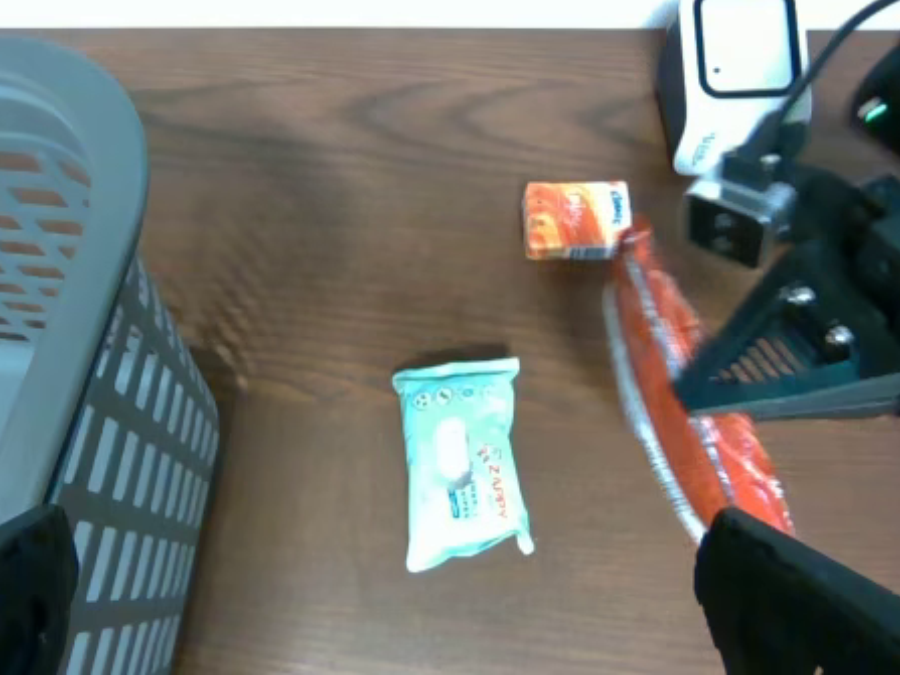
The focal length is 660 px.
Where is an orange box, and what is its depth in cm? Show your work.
Location: (574, 210)
Endpoints: (524, 220), (631, 220)
Size in pixels = 631 - 524 = 107 px
True size: about 7.6 cm
Distance from the camera = focal length * true size / size in pixels = 660 * 7.6 / 107 = 46.9 cm
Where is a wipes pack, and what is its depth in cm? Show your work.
Location: (468, 512)
Endpoints: (454, 363), (470, 555)
Size in pixels = sqrt((470 - 454)^2 + (555 - 363)^2) = 193 px
True size: about 12.1 cm
Distance from the camera = focal length * true size / size in pixels = 660 * 12.1 / 193 = 41.4 cm
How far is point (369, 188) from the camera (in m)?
0.53
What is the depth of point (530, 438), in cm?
44.1
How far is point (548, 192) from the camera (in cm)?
48.6
